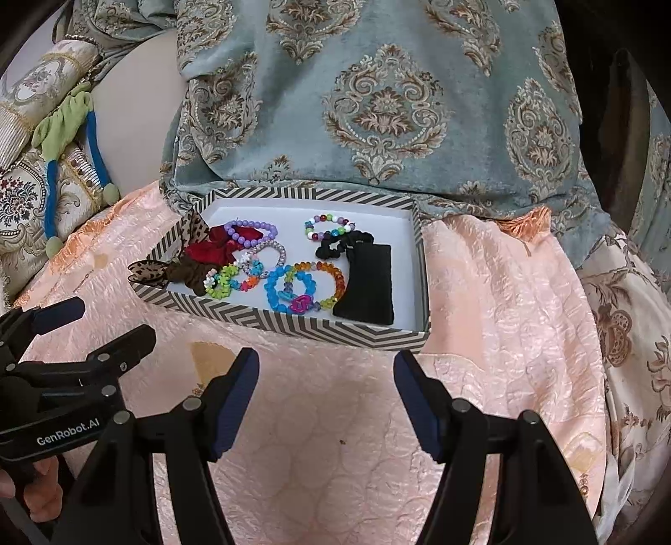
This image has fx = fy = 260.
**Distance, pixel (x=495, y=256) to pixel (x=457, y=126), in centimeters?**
roughly 21.8 centimeters

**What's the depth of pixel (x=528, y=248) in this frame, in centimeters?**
roughly 30.3 centimeters

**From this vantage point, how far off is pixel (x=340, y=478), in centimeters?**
roughly 14.0 centimeters

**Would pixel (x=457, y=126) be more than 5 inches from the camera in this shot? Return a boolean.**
true

